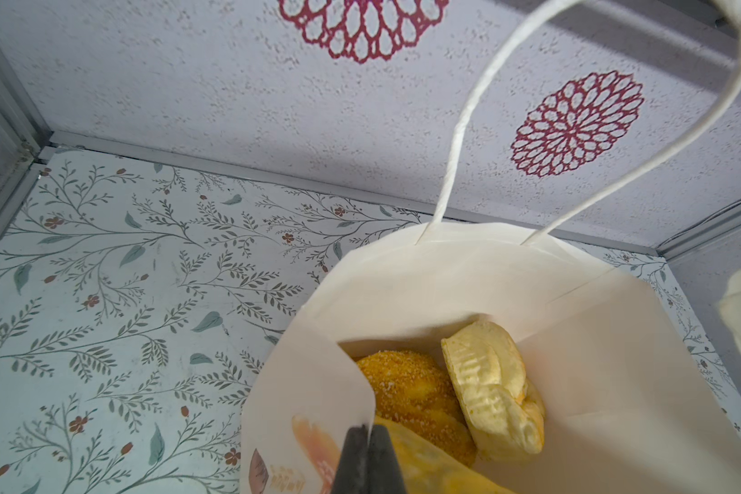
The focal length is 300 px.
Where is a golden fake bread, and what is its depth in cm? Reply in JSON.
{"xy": [499, 399], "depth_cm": 17.9}
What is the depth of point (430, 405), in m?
0.198
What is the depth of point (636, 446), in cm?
16.1
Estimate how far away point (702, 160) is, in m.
0.515
